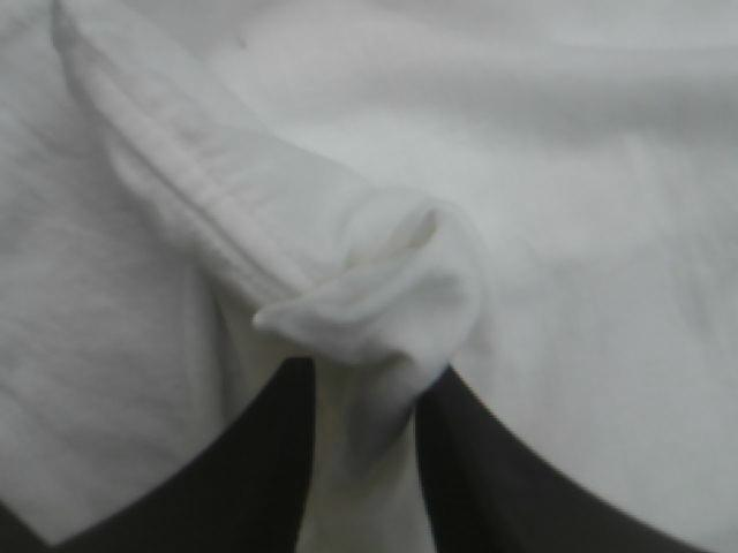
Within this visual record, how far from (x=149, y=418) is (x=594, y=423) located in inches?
4.74

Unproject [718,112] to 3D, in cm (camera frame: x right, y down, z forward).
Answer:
(9.0, -3.5, 14.6)

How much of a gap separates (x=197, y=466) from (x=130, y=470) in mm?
84

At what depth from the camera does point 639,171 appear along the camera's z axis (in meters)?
0.15

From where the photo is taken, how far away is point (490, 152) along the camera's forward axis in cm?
14.4

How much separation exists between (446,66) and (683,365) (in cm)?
10.6

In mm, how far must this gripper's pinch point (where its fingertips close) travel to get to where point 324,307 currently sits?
22

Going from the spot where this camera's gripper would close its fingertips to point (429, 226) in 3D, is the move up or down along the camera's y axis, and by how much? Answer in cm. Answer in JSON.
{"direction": "up", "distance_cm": 3.7}

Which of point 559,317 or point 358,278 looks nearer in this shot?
point 358,278

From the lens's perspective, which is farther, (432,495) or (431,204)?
(431,204)

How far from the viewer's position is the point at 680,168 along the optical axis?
0.488 feet

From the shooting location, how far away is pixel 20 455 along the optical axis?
0.473ft

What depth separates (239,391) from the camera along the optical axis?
0.472 ft

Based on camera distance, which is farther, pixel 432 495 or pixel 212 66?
pixel 212 66

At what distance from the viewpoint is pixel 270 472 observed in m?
0.07

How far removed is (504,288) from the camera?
14.8cm

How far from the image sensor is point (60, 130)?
13.6 cm

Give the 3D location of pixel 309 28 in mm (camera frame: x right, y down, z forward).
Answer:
(-13, -52, 135)

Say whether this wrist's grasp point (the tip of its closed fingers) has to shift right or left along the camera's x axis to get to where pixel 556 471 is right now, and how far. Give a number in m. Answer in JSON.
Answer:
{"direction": "right", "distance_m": 0.024}

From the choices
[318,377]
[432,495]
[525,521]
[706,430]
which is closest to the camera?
[525,521]

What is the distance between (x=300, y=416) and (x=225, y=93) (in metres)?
0.08

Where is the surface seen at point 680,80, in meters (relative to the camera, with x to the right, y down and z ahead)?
(0.079, -0.042, 0.144)

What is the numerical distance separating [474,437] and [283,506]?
0.03 metres

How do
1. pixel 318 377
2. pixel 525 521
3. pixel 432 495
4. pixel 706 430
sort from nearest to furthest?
pixel 525 521, pixel 432 495, pixel 318 377, pixel 706 430

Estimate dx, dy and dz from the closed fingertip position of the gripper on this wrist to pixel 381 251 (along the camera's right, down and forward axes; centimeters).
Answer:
(0.2, -3.1, 1.4)

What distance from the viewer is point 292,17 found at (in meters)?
0.13

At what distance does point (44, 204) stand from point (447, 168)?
0.323ft
